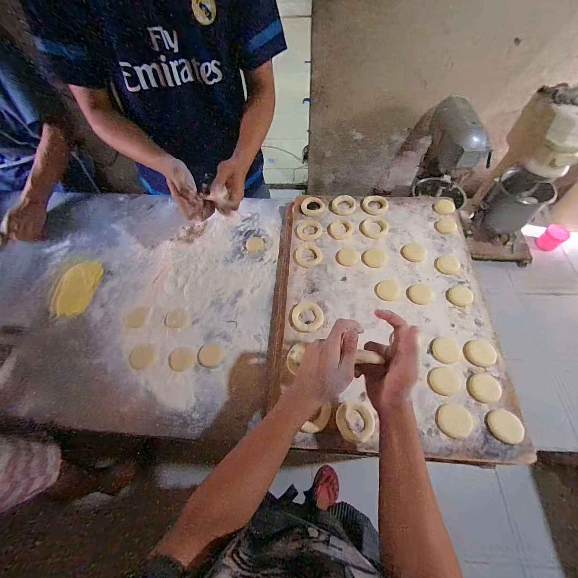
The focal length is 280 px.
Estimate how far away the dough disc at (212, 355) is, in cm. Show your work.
Endpoints: (197, 356), (224, 355)
Real size: about 5.8 cm
Apparent size = sqrt((224 - 197)^2 + (356 - 355)^2) = 27 px
Depth = focal length * real size / apparent size = 280 * 5.8 / 27 = 60.1 cm
